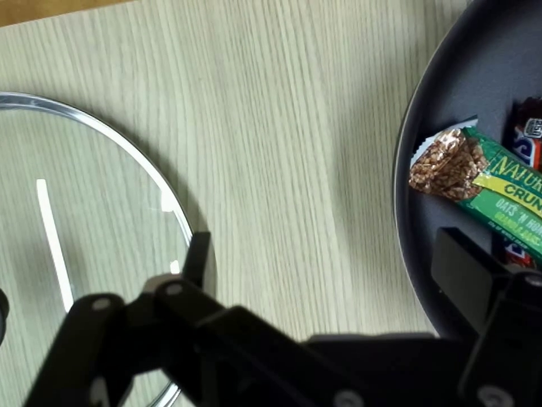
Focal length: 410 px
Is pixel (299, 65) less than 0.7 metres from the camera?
Yes

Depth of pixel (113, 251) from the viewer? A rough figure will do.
Roughly 29 centimetres

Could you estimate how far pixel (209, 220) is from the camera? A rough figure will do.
Roughly 29 centimetres

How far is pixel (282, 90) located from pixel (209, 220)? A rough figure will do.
Roughly 10 centimetres

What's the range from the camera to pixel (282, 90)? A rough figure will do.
Roughly 28 centimetres

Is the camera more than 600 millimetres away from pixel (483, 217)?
No

